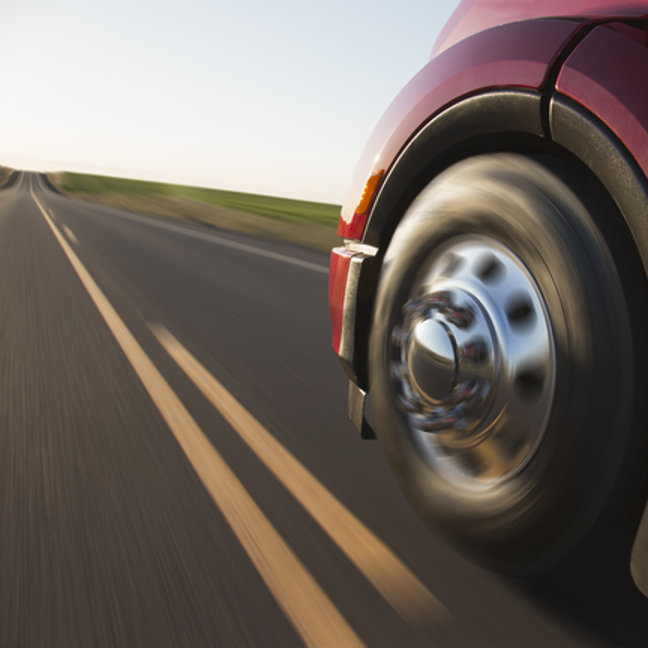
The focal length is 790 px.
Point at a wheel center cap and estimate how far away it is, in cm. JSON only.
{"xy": [432, 360], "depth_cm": 198.1}
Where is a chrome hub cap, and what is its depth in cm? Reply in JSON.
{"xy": [474, 362], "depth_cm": 189.4}
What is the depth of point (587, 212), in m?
1.761
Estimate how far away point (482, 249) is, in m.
2.008
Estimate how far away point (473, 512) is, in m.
1.912
